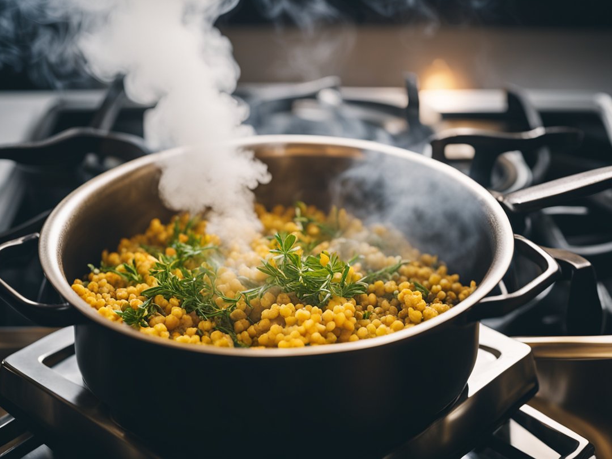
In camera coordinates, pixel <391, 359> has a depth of 40 cm.
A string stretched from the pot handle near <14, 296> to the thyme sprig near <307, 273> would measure 16 cm.
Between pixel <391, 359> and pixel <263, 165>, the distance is 23 cm.
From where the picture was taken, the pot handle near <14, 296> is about 42 cm away.
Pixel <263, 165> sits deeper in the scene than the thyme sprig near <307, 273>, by 11 cm.
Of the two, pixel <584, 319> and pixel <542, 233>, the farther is pixel <542, 233>.
